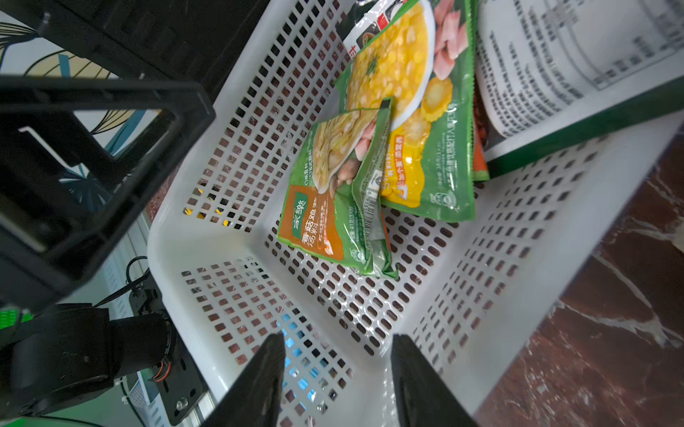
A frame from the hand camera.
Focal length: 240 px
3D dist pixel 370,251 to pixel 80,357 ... 29.5 centimetres
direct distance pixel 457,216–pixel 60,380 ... 35.3 centimetres
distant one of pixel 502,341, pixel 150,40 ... Pixel 150,40
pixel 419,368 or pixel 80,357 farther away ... Pixel 80,357
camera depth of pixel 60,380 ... 21.2 centimetres
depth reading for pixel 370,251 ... 16.3 centimetres
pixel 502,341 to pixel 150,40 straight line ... 35.1 centimetres
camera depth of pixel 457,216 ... 14.4 centimetres
